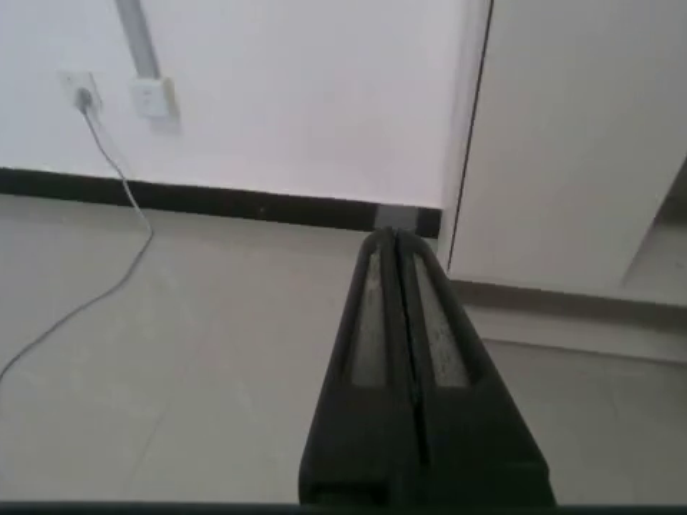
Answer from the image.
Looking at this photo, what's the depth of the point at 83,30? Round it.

91cm.

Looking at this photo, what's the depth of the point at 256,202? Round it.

108cm.

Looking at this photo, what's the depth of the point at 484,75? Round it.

55cm.

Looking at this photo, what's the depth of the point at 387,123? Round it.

92cm.

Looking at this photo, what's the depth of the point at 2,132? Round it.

109cm.

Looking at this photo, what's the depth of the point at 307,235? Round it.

107cm.

